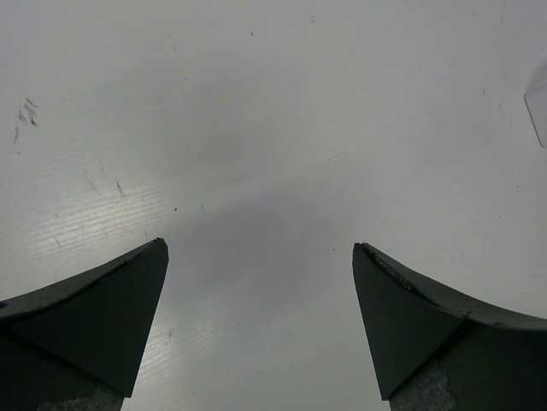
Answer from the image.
The surface at 346,66 has a depth from the camera of 417 millimeters.
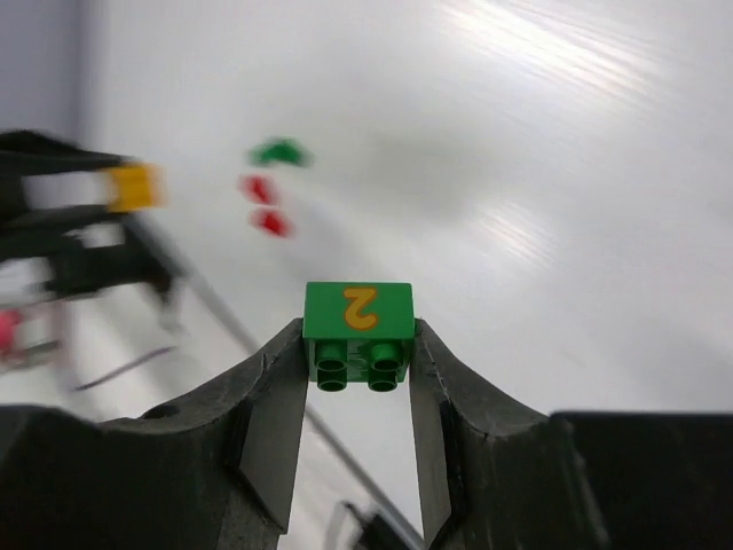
The surface at 259,236 has a depth from the camera of 508 millimeters.
